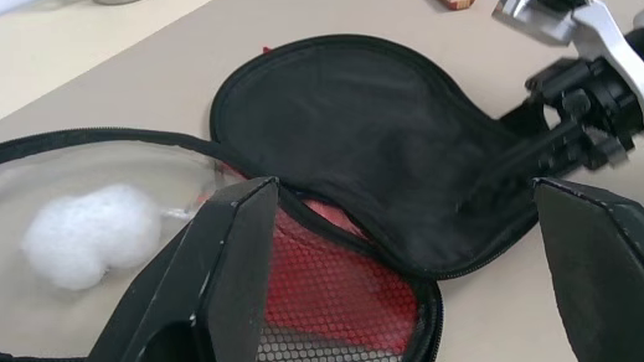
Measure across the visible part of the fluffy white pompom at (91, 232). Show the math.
Real span ≈ 4.1 cm
Edges: (76, 197), (108, 268)
Apparent span = √((108 − 76)² + (268 − 197)²) = 78 px
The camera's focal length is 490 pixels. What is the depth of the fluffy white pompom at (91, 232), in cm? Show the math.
Depth = focal length × real span / apparent span = 490 × 4.1 / 78 = 25.8 cm
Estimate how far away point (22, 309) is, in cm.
24.4
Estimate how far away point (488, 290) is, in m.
0.25
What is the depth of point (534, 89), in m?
0.27
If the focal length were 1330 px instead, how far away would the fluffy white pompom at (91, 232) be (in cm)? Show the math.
Depth = focal length × real span / apparent span = 1330 × 4.1 / 78 = 69.9 cm
